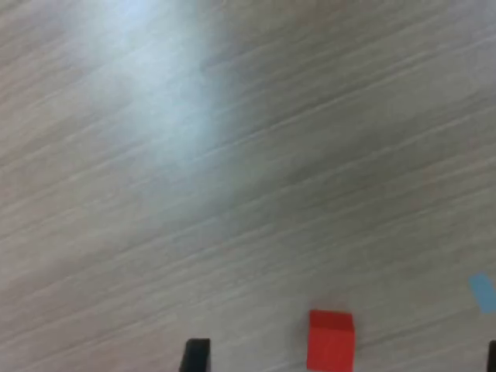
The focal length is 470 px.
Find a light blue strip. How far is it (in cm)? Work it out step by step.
Pixel: (484, 294)
Edges: (476, 274), (493, 311)
Size in the image = √((493 − 476)² + (311 − 274)²) = 41 px
Real size ≈ 2.4 cm
Distance from the camera = focal length × real size ÷ size in the image = 470 × 2.4 ÷ 41 = 27.5 cm
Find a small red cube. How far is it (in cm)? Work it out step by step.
Pixel: (331, 335)
Edges: (308, 340), (354, 343)
Size in the image = √((354 − 308)² + (343 − 340)²) = 46 px
Real size ≈ 2.5 cm
Distance from the camera = focal length × real size ÷ size in the image = 470 × 2.5 ÷ 46 = 25.5 cm
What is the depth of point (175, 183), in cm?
29.2
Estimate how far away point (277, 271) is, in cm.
29.1
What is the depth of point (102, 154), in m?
0.296
